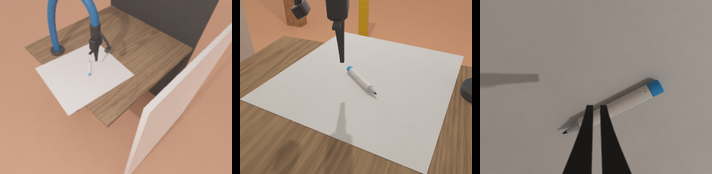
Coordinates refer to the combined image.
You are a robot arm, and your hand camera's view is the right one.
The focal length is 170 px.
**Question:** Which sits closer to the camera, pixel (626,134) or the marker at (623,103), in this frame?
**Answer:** the marker at (623,103)

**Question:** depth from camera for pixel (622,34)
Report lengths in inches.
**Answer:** roughly 6.4 in

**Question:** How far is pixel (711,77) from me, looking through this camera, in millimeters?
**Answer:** roughly 186 mm

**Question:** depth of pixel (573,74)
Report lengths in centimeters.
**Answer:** roughly 18.1 cm

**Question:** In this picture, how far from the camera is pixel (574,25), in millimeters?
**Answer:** roughly 158 mm

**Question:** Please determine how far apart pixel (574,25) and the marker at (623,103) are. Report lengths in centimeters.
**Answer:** roughly 9.5 cm

